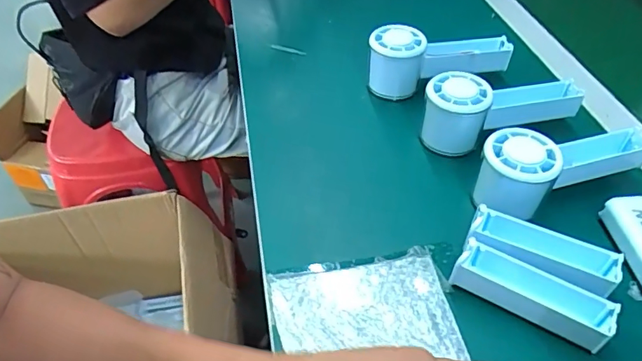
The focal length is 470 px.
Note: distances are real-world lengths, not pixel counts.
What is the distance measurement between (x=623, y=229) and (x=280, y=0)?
1.601 ft

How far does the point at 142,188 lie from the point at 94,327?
60.1 cm

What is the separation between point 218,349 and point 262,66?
0.426 meters

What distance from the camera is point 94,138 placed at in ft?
2.911

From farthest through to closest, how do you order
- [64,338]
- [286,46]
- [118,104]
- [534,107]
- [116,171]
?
[116,171] → [118,104] → [286,46] → [534,107] → [64,338]

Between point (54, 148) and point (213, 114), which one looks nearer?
point (213, 114)

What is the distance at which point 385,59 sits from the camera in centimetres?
47.5

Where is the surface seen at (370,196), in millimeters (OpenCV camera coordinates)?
(66, 22, 636)

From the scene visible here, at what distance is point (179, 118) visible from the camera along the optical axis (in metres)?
0.775

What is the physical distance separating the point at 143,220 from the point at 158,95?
23.8 centimetres

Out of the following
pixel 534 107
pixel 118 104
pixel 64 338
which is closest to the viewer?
pixel 64 338

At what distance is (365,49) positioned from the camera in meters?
0.488

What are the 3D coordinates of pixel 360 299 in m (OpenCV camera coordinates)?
(0.028, 0.085, 0.336)

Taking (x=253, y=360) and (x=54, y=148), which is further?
(x=54, y=148)

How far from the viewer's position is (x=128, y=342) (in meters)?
0.301

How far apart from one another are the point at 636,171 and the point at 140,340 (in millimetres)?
414

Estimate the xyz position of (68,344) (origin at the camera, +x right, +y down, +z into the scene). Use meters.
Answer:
(-0.167, 0.108, 0.311)

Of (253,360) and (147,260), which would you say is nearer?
(253,360)

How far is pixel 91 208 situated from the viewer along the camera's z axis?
814 mm

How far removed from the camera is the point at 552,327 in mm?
317

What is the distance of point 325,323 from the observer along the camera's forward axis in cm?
32.5

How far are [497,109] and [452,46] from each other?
10.8 cm

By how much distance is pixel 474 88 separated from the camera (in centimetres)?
41.7
